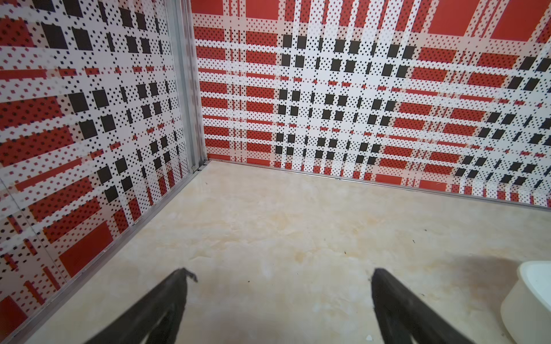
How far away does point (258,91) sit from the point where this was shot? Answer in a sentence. It's roughly 473 mm from the lens.
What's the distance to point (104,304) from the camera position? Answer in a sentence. That's 217 mm.
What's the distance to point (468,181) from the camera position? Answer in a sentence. It's about 508 mm away.
